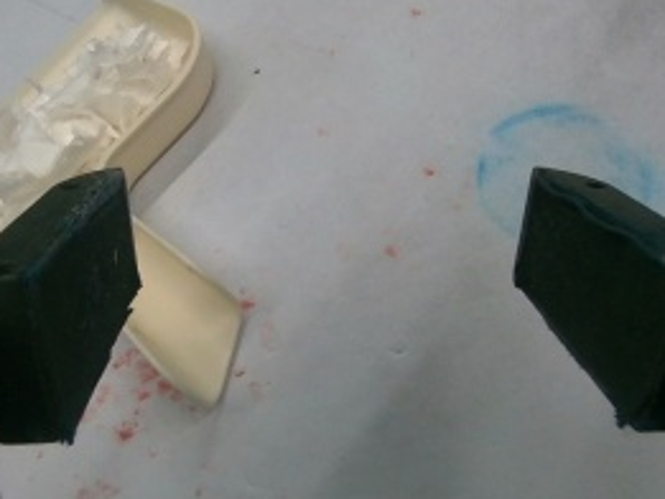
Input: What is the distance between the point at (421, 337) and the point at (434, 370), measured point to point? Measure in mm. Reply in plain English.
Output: Roughly 10 millimeters in a straight line.
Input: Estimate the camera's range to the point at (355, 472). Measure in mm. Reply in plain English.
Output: About 139 millimeters from the camera.
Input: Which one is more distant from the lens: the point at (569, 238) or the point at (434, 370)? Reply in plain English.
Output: Probably the point at (434, 370).
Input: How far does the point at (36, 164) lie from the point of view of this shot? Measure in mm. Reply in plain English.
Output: Its depth is about 185 millimeters.
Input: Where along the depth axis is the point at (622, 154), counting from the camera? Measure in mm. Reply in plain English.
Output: Its depth is about 162 millimeters.
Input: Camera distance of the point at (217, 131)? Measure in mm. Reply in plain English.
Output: Maybe 205 millimeters.
